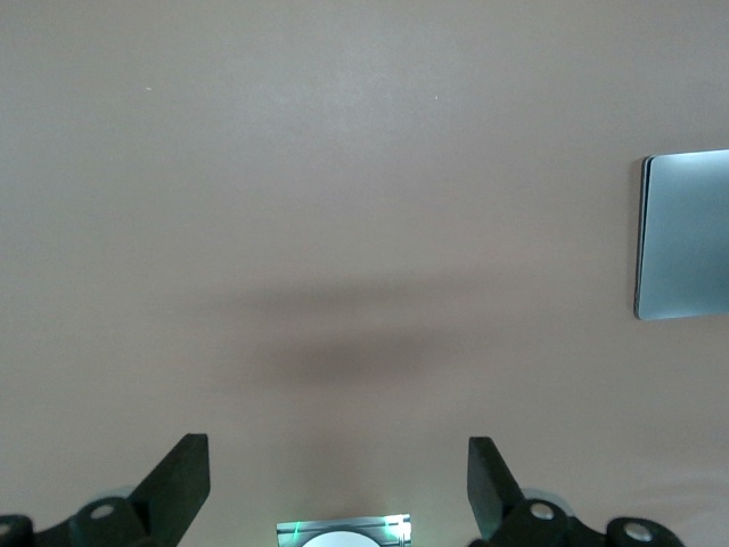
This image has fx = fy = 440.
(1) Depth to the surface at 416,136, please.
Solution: roughly 517 millimetres
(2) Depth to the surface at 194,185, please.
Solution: roughly 520 millimetres
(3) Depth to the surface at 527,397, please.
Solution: roughly 599 millimetres
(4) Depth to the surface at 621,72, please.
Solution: roughly 509 millimetres
